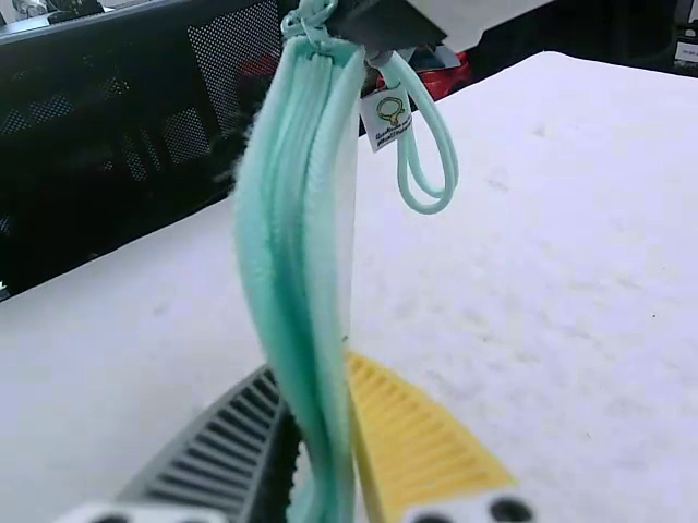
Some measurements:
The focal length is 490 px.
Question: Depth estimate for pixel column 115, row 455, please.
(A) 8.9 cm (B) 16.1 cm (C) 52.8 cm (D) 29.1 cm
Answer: D

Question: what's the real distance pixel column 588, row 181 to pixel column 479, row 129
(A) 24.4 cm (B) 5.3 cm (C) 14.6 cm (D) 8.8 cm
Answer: C

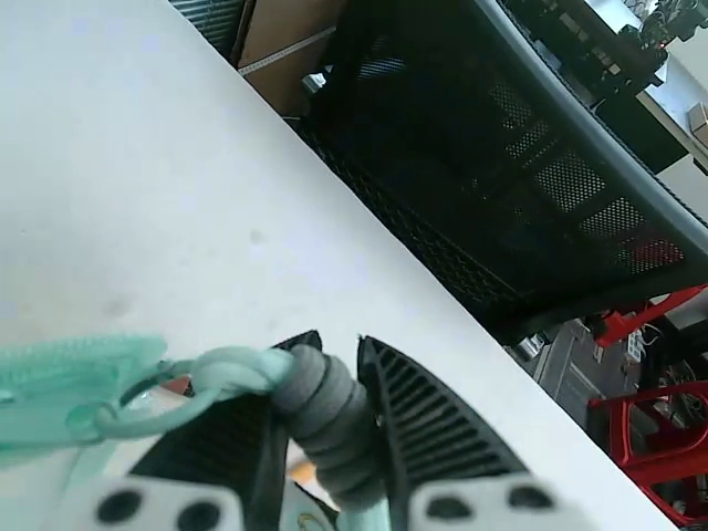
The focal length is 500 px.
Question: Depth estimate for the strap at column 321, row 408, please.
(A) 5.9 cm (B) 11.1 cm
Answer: B

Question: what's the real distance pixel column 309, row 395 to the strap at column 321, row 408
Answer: 0.4 cm

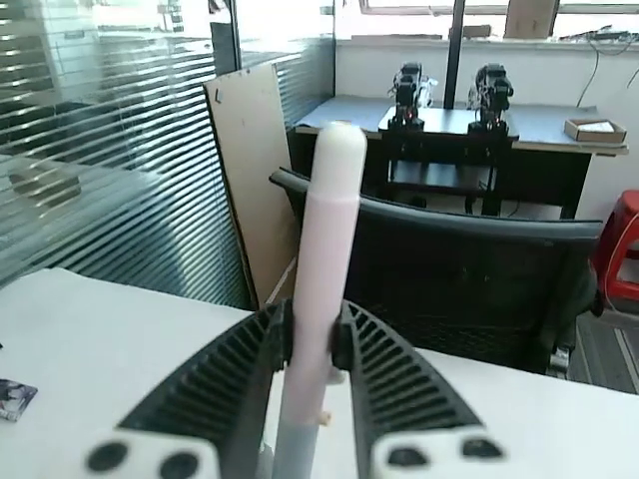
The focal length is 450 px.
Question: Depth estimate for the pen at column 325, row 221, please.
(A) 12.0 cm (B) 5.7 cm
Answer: A

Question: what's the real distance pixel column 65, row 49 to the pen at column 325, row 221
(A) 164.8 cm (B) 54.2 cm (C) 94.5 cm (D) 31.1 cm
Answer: C

